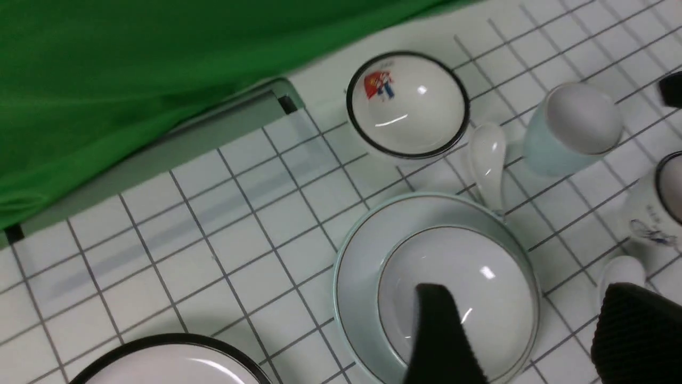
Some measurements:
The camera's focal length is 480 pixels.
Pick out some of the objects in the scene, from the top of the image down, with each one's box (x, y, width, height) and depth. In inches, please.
1. green cloth: [0, 0, 470, 228]; 14.4 in
2. white bowl: [346, 52, 123, 112]; 18.5 in
3. light blue cup: [524, 83, 99, 94]; 18.0 in
4. white spoon: [468, 123, 39, 95]; 18.4 in
5. white mug with black rim: [621, 151, 61, 101]; 15.9 in
6. white bowl: [333, 193, 207, 191]; 16.5 in
7. white bowl: [377, 226, 158, 156]; 16.4 in
8. white spoon: [596, 255, 50, 59]; 17.8 in
9. white plate with black rim: [70, 333, 201, 51]; 14.6 in

